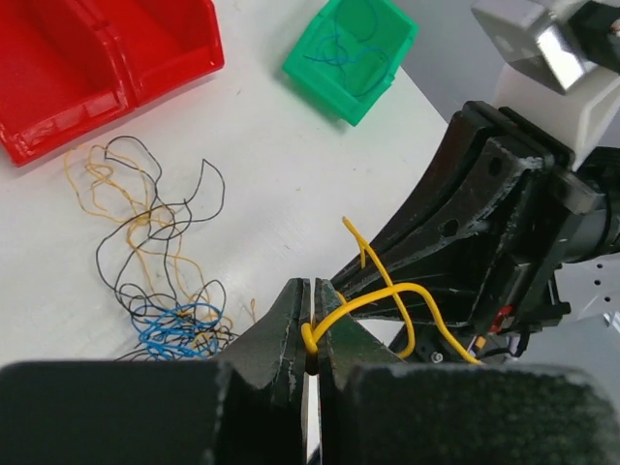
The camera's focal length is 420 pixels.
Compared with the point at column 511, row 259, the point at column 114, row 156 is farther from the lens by 0.23 m.
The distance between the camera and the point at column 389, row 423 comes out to 0.03 m.
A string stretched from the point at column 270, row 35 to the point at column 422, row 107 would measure 0.26 m.
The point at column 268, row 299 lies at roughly 0.44 m from the camera.
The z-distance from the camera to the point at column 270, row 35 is 0.56 m.
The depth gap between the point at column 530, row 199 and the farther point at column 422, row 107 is 0.48 m.
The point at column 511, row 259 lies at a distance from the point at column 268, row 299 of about 0.29 m.
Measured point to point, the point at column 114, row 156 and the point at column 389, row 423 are 0.44 m apart.
